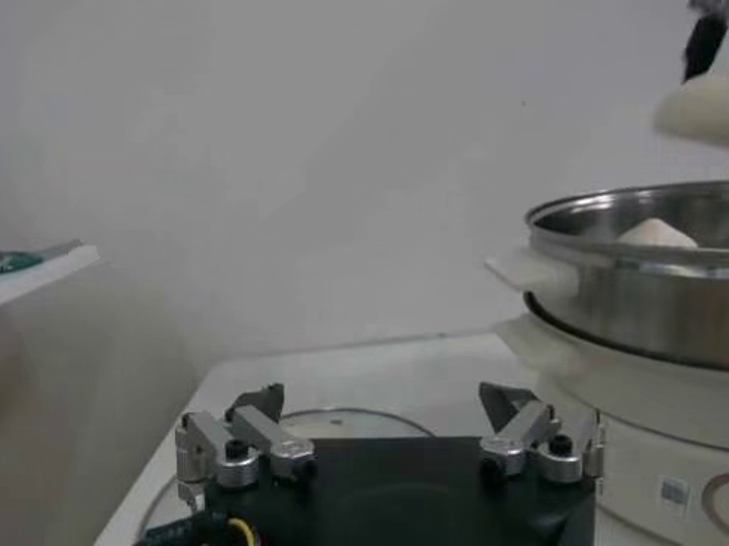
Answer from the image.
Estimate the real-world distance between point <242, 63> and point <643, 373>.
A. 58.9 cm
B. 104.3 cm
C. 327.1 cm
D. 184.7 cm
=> A.
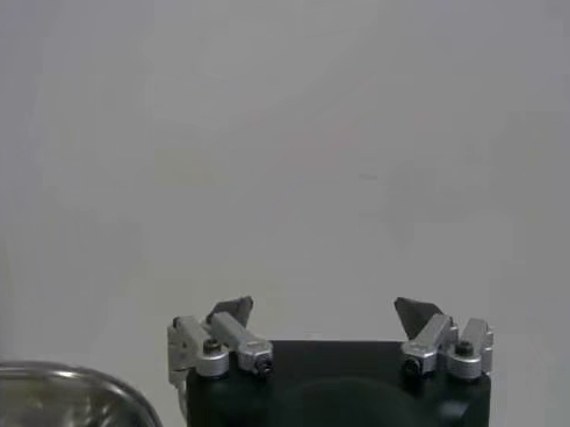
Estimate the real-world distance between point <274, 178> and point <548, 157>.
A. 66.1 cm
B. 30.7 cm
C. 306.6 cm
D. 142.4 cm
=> B.
